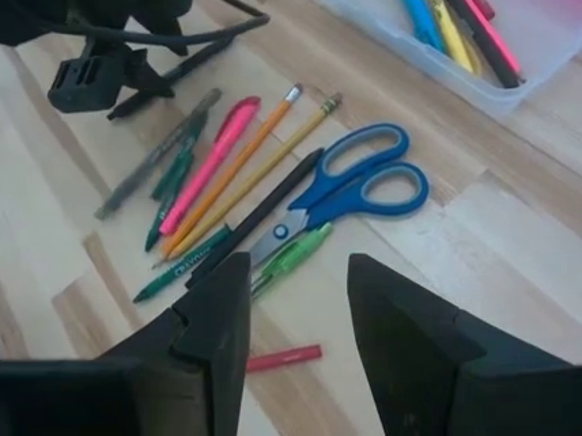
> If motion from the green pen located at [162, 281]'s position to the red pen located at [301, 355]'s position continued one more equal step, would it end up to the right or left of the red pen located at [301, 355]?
Right
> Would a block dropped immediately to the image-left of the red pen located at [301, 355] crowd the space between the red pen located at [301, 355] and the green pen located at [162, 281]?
Yes
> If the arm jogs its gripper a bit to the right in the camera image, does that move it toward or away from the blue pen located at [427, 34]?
Toward
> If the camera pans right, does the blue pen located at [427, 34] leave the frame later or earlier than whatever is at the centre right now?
Later
